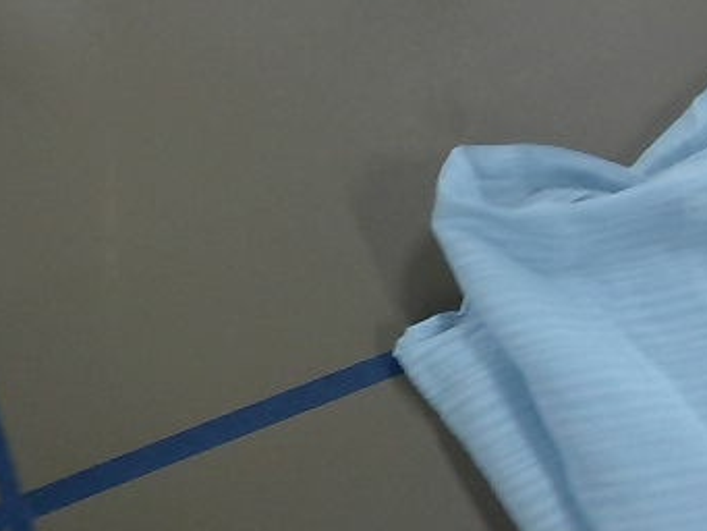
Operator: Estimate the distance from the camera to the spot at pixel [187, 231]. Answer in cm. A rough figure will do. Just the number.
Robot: 40
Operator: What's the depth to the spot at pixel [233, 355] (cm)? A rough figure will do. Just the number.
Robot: 39
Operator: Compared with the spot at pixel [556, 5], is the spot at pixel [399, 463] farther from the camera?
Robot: No
